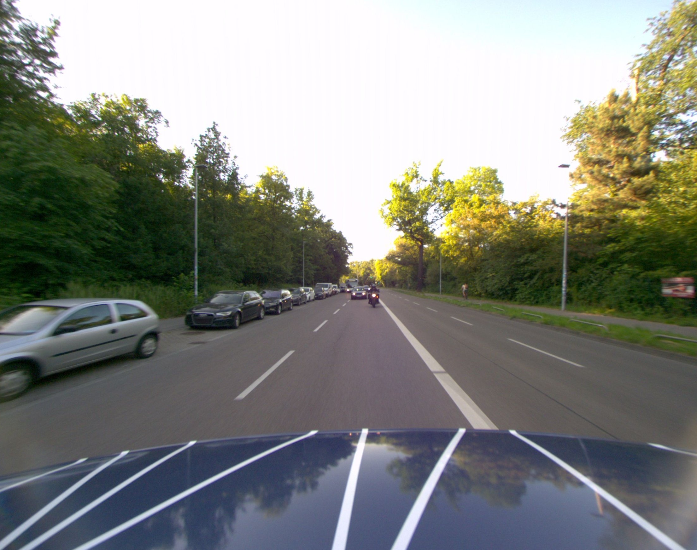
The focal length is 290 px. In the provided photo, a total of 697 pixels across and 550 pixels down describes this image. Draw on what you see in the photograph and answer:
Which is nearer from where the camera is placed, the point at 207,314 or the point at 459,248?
the point at 207,314

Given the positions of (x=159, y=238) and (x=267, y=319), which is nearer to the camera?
(x=267, y=319)

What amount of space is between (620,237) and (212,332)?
22198 mm

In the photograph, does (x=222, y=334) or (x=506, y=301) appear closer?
(x=222, y=334)

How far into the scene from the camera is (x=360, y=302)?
84.7ft

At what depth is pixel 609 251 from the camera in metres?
14.1

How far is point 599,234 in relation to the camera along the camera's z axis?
15471 millimetres

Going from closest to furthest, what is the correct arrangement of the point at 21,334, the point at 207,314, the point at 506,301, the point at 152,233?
the point at 21,334, the point at 207,314, the point at 152,233, the point at 506,301

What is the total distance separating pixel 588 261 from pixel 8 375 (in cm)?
2338

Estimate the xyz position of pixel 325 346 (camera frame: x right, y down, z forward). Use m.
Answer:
(-0.60, 2.03, 8.11)

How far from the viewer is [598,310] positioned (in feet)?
49.3

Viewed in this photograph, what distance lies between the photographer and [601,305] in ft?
49.8

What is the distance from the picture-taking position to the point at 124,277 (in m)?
14.2

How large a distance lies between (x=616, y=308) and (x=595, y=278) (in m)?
2.05

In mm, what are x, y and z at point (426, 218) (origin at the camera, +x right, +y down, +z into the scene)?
(11668, -8235, 41901)

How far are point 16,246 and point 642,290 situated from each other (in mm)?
24945

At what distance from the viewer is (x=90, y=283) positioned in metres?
12.5

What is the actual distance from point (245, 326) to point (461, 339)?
9232mm

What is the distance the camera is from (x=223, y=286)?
23.6 metres

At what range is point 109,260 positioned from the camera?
563 inches

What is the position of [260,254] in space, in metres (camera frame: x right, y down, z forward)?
(-8.96, -2.02, 30.32)

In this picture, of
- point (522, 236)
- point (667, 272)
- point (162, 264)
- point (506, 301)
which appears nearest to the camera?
point (667, 272)

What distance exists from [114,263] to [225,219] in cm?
1240
